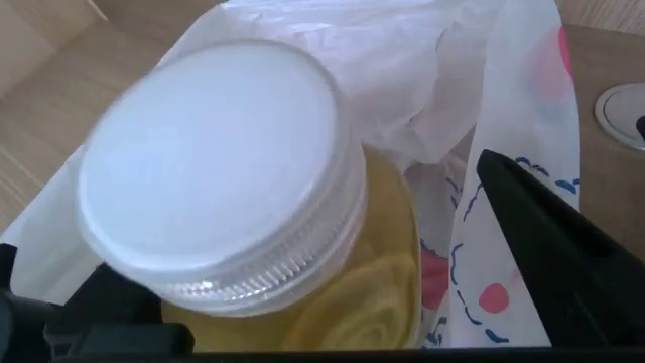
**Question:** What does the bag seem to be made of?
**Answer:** Thin plastic

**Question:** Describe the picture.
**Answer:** A container with a white ridged lid and a yellowish body sits between black gripper fingers, with a white plastic bag with red and blue markings around it on a wood-look surface.

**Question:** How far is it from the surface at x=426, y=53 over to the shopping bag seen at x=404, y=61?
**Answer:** about 0.012 metres

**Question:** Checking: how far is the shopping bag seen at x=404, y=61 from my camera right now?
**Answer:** about 0.190 metres

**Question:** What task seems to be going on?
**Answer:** A gripper seems to be putting a capped container into a plastic bag or taking it out.

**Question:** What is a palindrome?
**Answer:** A palindrome is a word or phrase that reads the same forwards and backwards.

